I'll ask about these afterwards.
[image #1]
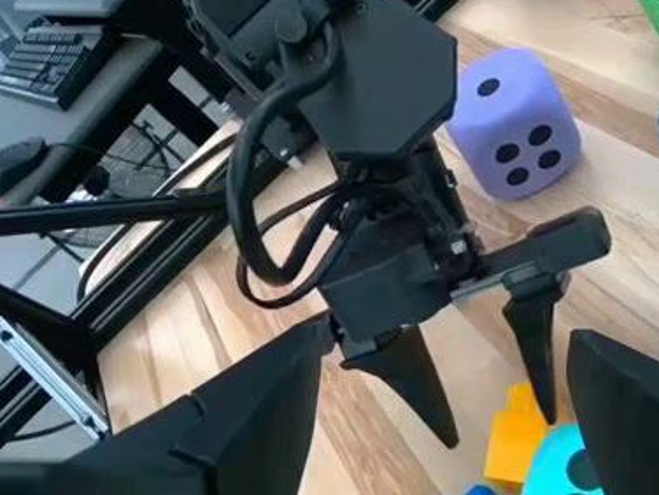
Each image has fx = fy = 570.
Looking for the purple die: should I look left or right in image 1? Right
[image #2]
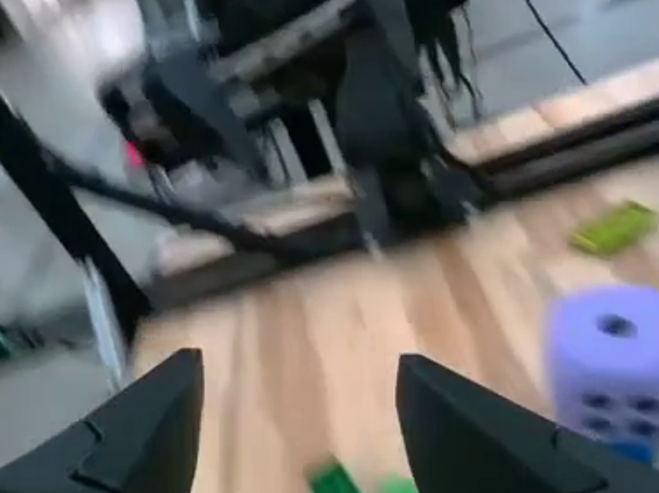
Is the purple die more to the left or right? Right
